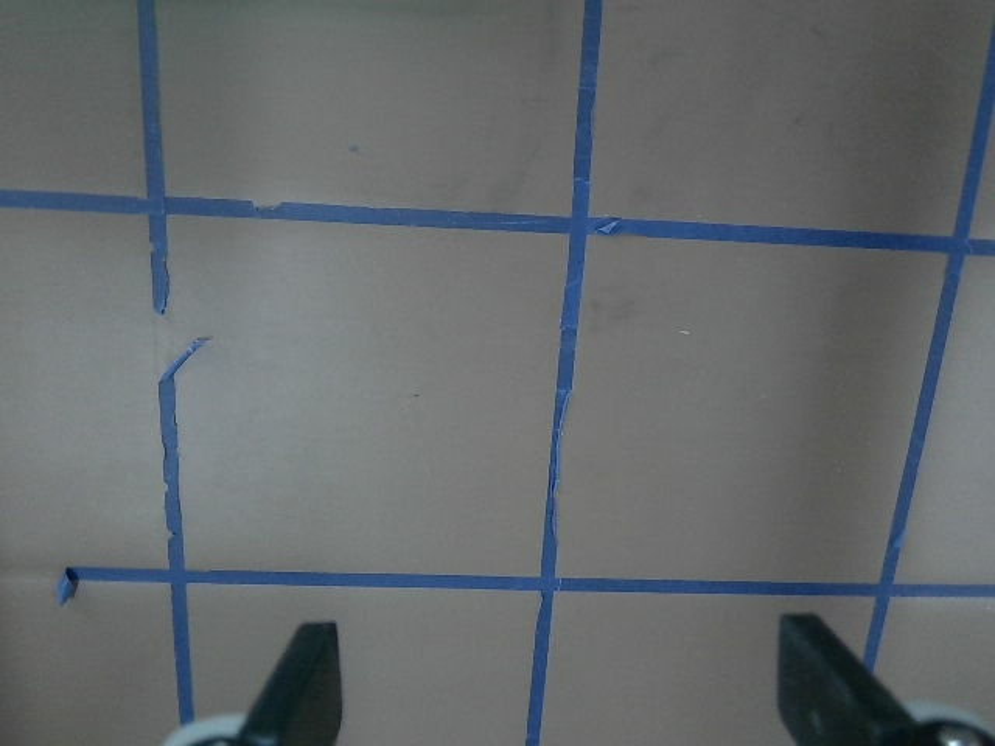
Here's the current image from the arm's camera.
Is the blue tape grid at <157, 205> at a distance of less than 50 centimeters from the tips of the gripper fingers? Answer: Yes.
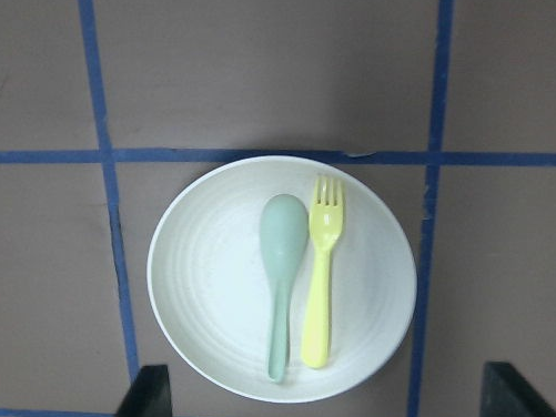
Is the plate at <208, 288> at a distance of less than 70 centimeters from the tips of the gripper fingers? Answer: Yes.
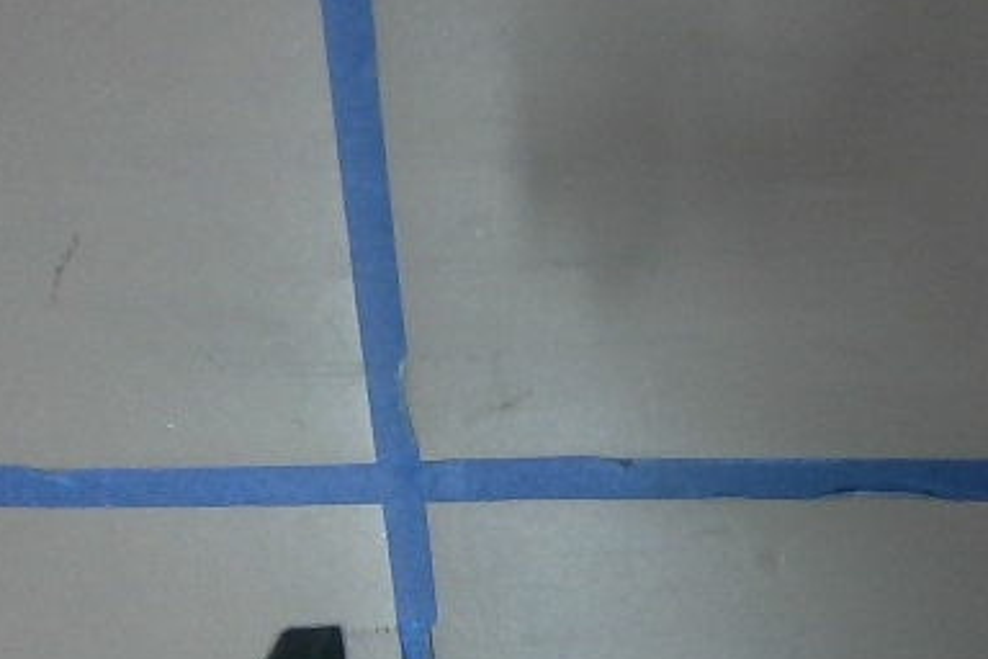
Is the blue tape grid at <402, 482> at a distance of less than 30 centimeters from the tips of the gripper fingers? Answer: Yes.
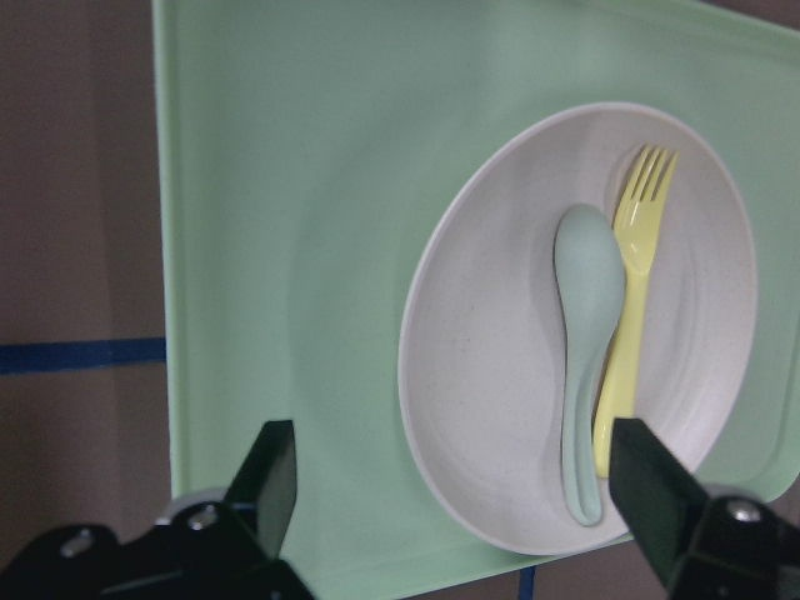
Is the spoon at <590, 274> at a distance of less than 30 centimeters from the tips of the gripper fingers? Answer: Yes.
